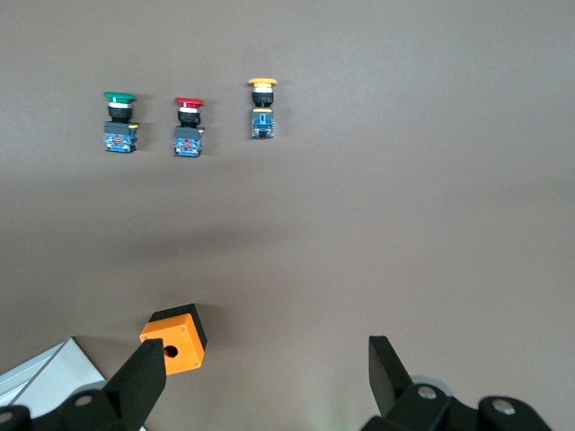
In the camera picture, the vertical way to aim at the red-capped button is up.
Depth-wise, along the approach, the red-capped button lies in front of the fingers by 12 inches.
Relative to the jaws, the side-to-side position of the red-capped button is 5 inches to the left.
